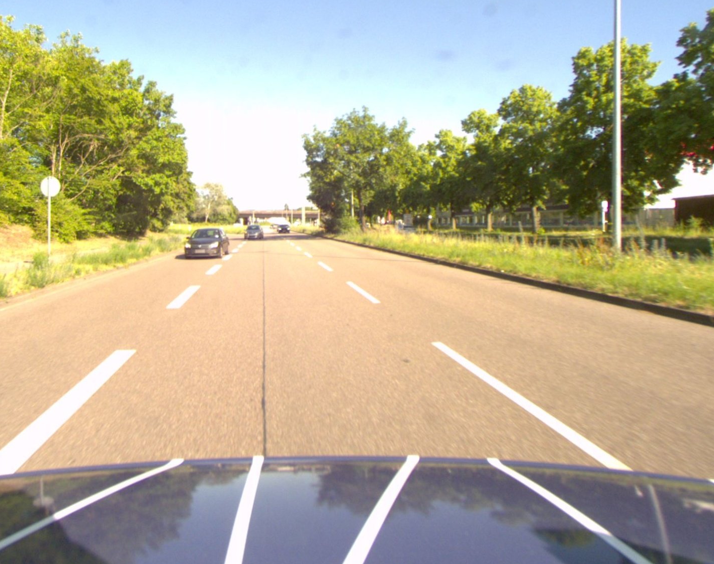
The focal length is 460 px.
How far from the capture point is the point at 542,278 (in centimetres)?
1122

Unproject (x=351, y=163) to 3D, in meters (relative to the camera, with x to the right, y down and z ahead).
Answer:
(-0.67, -8.89, 34.11)

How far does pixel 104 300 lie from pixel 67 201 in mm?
16661

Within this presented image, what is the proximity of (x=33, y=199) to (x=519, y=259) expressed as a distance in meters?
22.3

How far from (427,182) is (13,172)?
62443 mm

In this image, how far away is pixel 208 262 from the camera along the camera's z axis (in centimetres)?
1902

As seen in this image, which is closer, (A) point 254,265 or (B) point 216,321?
(B) point 216,321

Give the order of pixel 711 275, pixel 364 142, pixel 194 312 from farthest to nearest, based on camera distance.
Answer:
pixel 364 142 > pixel 711 275 > pixel 194 312

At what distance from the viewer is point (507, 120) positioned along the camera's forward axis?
5134 centimetres

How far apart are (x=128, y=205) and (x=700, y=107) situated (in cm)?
3536

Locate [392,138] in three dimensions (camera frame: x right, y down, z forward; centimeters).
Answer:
(259, -1195, 3848)

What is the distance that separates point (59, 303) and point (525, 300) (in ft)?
32.9

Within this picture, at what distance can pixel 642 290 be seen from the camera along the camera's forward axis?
9.52 metres

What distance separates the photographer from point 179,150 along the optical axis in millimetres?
26830

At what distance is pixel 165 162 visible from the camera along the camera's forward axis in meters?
25.6

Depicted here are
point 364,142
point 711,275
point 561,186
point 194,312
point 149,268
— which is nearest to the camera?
point 194,312

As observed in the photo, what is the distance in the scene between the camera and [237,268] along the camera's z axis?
16.6 metres

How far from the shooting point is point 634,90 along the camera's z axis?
127 feet

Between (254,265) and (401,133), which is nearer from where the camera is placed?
(254,265)

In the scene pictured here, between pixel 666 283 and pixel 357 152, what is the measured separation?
98.9 ft

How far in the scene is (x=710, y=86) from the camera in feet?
93.3

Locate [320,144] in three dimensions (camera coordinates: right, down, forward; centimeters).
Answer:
(-316, -1085, 3550)

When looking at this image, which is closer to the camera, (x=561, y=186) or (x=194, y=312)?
(x=194, y=312)
